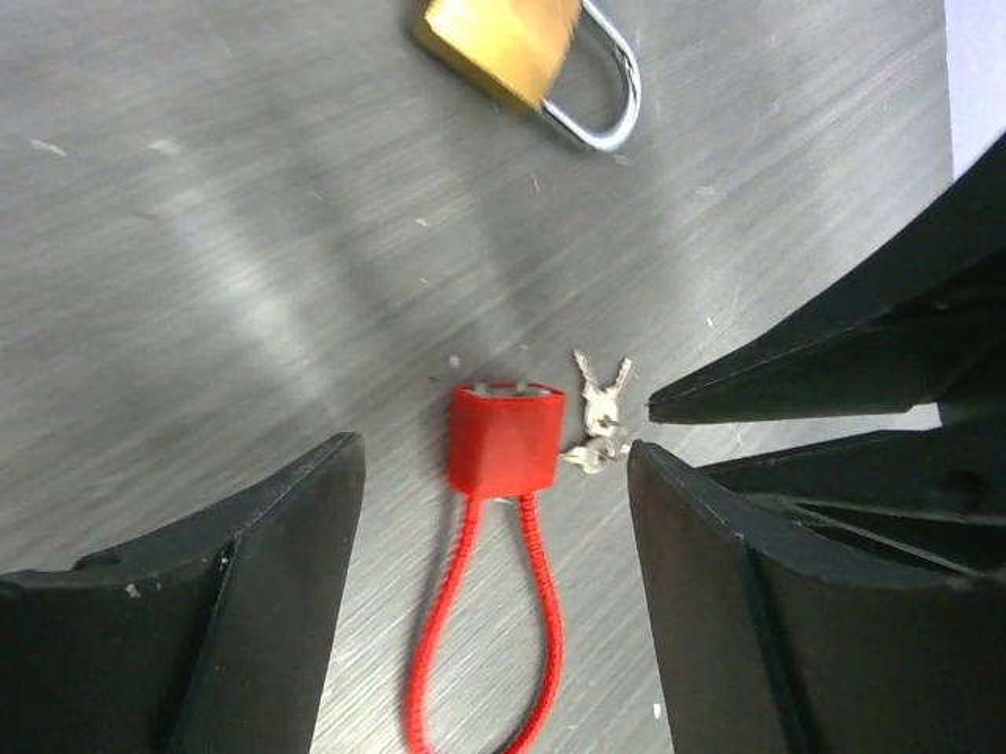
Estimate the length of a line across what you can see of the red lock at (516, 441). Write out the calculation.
Actual size ≈ 3.3 cm
Edge pixels: (450, 441), (560, 441)
Size in the image = 560 - 450 = 110 px
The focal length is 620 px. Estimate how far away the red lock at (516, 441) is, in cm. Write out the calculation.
Distance = focal length · actual size / size in the image = 620 · 3.3 / 110 = 18.6 cm
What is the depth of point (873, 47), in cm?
30.1
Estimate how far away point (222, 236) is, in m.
0.14
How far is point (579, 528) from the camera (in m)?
0.23
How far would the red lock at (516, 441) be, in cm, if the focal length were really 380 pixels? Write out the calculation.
Distance = focal length · actual size / size in the image = 380 · 3.3 / 110 = 11.4 cm
